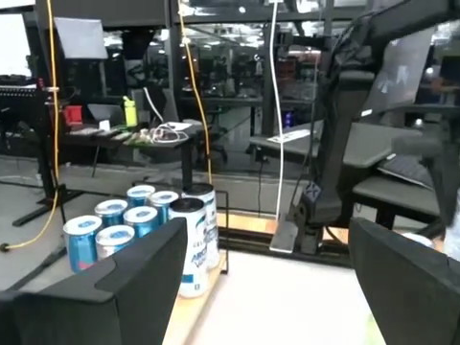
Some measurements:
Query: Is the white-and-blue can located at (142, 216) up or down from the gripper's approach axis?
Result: Down
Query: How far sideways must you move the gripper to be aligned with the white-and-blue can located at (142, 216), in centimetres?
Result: 16.0 cm left
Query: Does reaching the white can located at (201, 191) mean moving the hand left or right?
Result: Left
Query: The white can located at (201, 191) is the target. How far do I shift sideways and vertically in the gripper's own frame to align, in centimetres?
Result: 7.2 cm left, 14.8 cm down
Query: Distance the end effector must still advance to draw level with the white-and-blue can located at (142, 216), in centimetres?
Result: 33.4 cm
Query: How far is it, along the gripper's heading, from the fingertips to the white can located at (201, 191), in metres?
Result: 0.387 m
